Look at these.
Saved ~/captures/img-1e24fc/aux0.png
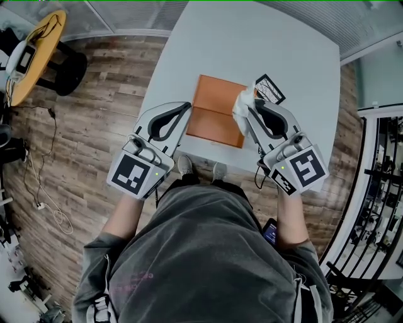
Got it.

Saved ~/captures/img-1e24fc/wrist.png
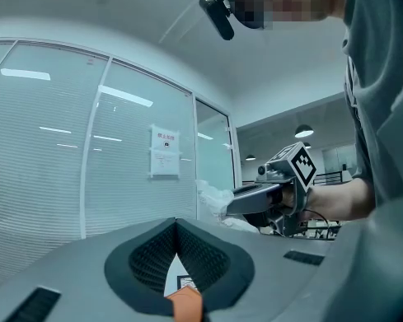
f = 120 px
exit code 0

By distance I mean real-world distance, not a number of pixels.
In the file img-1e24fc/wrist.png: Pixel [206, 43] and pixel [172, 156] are 2.05 metres apart.
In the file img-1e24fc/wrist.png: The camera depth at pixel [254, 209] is 0.18 metres.
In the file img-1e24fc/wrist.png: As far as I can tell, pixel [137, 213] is 0.88 metres from the camera.
